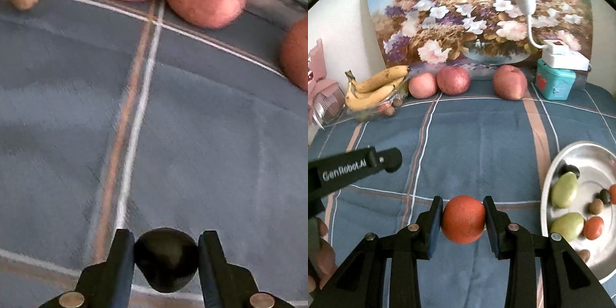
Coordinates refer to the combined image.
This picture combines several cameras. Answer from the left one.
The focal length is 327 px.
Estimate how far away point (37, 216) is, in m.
0.182
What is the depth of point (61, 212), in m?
0.188
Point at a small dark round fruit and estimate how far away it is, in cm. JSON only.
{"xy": [166, 259], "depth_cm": 11.4}
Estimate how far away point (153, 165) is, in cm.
22.3
